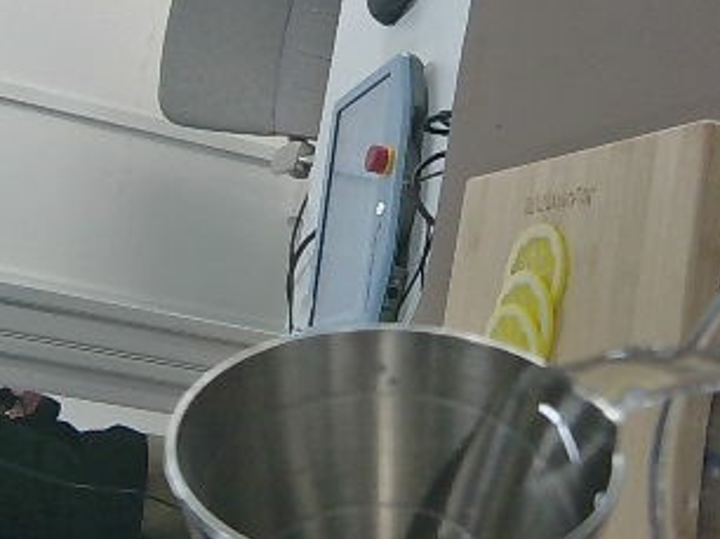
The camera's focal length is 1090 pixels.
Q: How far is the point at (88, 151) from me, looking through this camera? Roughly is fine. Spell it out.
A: Two hundred forty-nine centimetres
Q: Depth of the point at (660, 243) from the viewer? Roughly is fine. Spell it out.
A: Forty-eight centimetres
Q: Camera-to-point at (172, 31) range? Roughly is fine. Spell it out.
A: Two hundred sixteen centimetres
